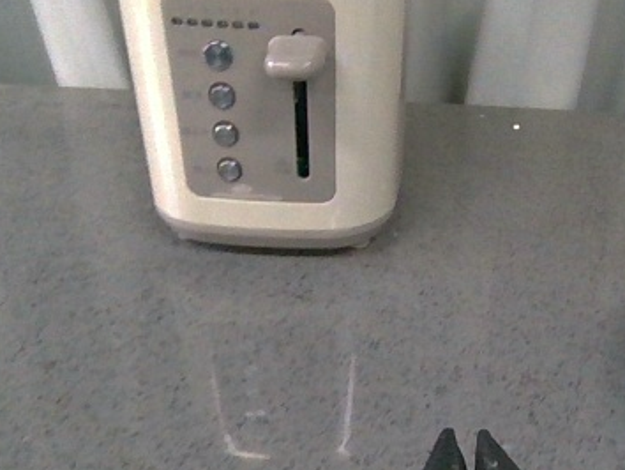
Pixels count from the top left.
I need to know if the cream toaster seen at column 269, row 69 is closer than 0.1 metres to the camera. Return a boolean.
False

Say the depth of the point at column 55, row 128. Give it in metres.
0.635 metres

